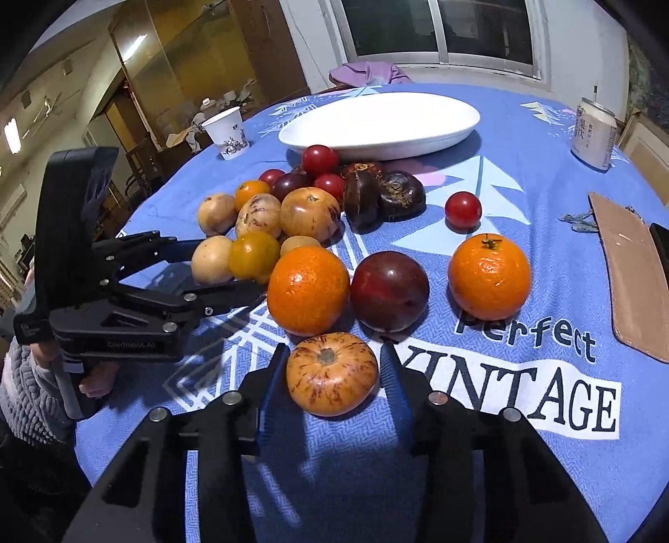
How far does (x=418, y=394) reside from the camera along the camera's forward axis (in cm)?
8.0

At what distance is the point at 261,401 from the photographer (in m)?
0.078

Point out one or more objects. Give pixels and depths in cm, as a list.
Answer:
- streaked orange fruit (333, 373): 9.9 cm

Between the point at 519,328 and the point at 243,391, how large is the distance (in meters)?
0.138

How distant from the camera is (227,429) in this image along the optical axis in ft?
0.201

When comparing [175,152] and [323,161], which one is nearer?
[323,161]

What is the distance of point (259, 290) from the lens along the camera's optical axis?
162 millimetres

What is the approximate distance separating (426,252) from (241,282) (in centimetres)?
11.9

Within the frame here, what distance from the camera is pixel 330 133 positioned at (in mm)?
321

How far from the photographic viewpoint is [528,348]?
0.344ft

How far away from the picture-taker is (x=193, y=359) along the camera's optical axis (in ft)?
0.477

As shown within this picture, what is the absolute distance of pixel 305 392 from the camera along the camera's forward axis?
3.88 inches

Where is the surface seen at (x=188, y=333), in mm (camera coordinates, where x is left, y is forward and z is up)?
(76, 116, -25)

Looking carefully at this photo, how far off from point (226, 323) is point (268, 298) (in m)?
0.057

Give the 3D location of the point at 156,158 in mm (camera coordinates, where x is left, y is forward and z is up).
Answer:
(1282, 1335, 905)

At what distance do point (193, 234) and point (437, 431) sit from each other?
0.931 ft

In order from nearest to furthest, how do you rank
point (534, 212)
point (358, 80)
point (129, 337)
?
point (129, 337)
point (534, 212)
point (358, 80)

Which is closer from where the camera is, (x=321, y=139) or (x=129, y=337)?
(x=129, y=337)
